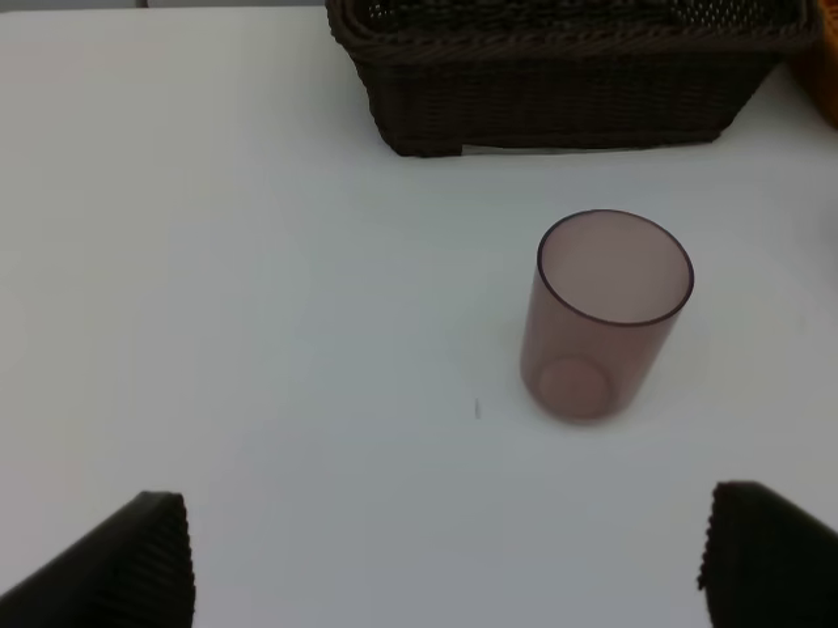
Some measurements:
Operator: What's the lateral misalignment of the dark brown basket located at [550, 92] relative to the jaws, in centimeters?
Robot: 7.6 centimeters to the right, roughly.
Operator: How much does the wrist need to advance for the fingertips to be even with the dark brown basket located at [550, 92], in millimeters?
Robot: 401 millimeters.
